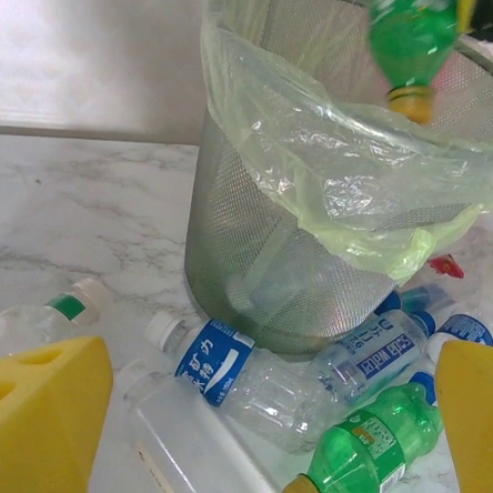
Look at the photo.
Taking image rows numbered from the bottom, is the row of the blue label located at column 213, row 360 minus the row of the bag liner located at column 360, row 183 positive or negative?
a: negative
b: positive

a: negative

Would shifting the bag liner located at column 360, row 183 to the left, in the camera's view, reduce its clearance from the blue label located at column 213, row 360?
a: no
b: yes

b: yes

Suppose the bag liner located at column 360, row 183 and the blue label located at column 213, row 360 trade spots. Would the bag liner located at column 360, row 183 then be the one farther right in the image?
a: yes
b: no

b: no

Sweeping your gaze down the frame from its upper edge, which would you notice first, the bag liner located at column 360, row 183 or the blue label located at column 213, row 360?
a: the bag liner
b: the blue label

a: the bag liner

Switching sharp focus from the bag liner located at column 360, row 183 to the blue label located at column 213, row 360, should the focus distance move nearer or farther?
a: farther
b: nearer

a: farther

